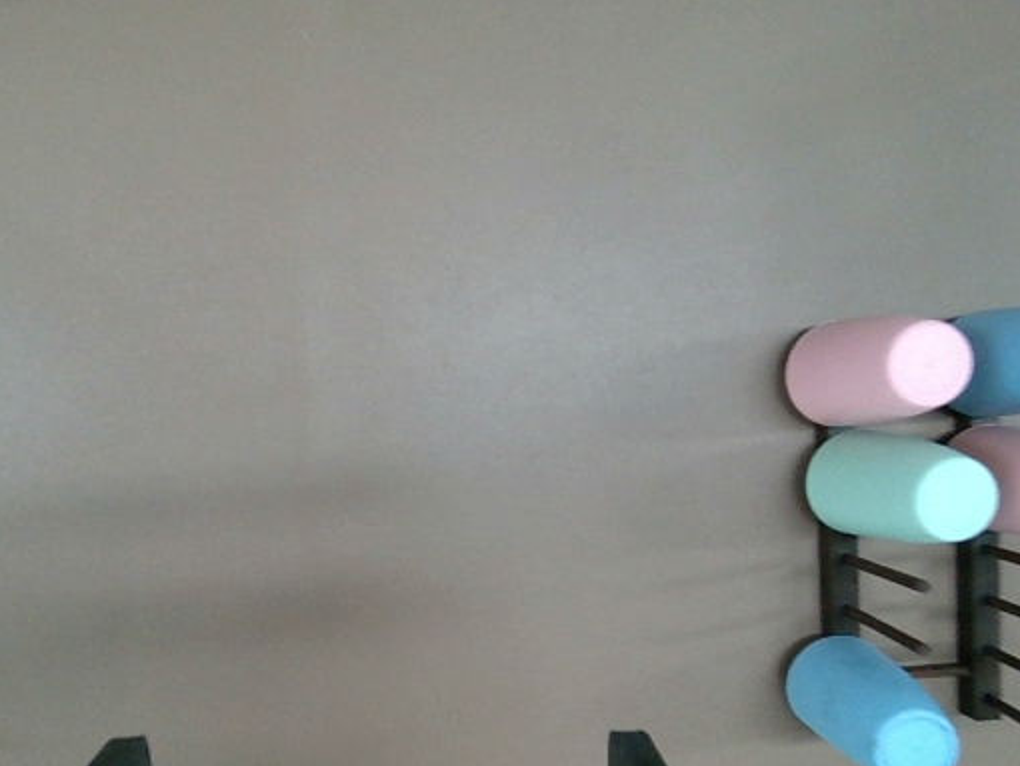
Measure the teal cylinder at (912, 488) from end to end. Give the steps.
Physical size ≈ 12.3 cm
Edges: (806, 476), (996, 499)
Size in pixels = sqrt((996 - 806)^2 + (499 - 476)^2) = 191 px
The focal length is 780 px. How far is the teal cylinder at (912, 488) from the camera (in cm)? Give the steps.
Distance from the camera = focal length * physical size / size in pixels = 780 * 12.3 / 191 = 50.2 cm
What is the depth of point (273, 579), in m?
0.60
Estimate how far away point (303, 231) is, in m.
0.57
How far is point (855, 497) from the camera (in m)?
0.52
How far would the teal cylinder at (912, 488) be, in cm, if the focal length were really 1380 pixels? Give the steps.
Distance from the camera = focal length * physical size / size in pixels = 1380 * 12.3 / 191 = 88.9 cm
